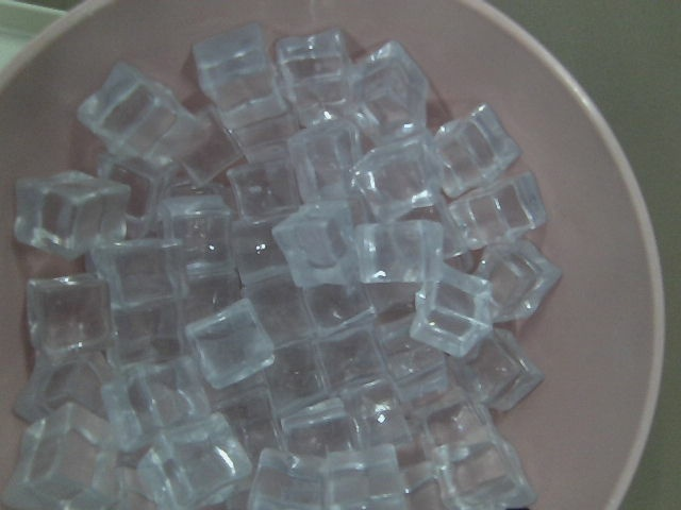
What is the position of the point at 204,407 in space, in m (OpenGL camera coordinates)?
(-0.046, -0.050, -0.166)

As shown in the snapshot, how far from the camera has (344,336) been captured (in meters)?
0.185

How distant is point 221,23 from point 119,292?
8.9 cm

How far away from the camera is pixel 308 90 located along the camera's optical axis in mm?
166

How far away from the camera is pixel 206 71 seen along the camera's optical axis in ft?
0.511

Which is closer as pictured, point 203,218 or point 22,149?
point 22,149

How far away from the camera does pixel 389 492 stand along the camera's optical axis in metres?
0.159

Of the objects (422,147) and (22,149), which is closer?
(22,149)

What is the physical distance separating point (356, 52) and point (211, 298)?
0.318ft

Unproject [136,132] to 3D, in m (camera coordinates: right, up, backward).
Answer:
(-0.062, 0.038, -0.151)

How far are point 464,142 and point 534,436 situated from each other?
106mm

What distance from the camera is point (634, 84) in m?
0.257

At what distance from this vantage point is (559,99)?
145 mm

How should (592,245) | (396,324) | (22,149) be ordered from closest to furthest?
(22,149) < (592,245) < (396,324)

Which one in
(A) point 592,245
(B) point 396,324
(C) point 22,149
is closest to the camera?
(C) point 22,149

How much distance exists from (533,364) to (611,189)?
0.228 feet

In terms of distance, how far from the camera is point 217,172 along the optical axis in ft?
0.570

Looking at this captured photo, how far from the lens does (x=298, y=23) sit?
0.157m

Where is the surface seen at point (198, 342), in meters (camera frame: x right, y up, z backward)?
(-0.045, -0.027, -0.157)

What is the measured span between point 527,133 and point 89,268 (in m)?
0.149

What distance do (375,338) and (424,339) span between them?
0.78 inches

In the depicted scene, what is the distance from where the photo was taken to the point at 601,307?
15.9 centimetres
